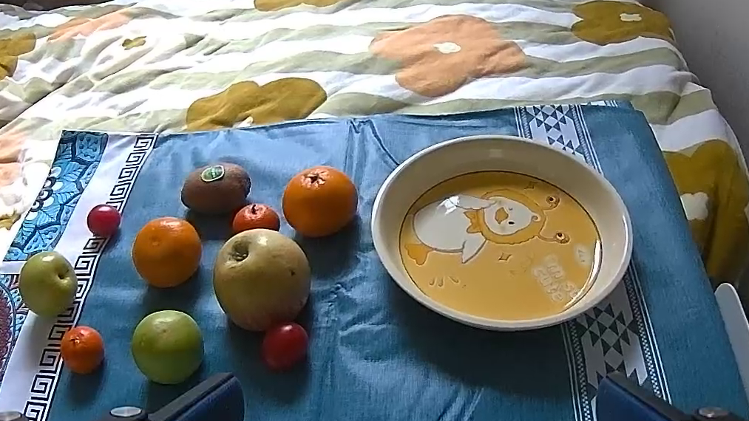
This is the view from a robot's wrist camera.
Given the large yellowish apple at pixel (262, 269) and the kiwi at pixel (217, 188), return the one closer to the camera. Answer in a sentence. When the large yellowish apple at pixel (262, 269) and the kiwi at pixel (217, 188) are compared by distance to the camera, the closer is the large yellowish apple.
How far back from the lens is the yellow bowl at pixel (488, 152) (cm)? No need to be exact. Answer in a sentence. From where the picture was taken, the yellow bowl at pixel (488, 152) is about 49 cm away.
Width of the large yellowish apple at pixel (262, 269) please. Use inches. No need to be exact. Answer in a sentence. Measured across, the large yellowish apple at pixel (262, 269) comes to 3 in.
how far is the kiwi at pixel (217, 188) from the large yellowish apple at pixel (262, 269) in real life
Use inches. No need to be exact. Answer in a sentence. The large yellowish apple at pixel (262, 269) and the kiwi at pixel (217, 188) sit about 5 in from each other.
